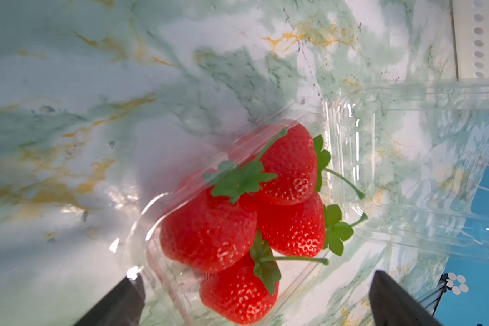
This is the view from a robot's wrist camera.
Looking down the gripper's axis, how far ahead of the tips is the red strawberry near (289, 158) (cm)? 4.0 centimeters
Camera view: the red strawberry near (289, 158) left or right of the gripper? Right
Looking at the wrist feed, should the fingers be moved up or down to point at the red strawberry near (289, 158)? Up
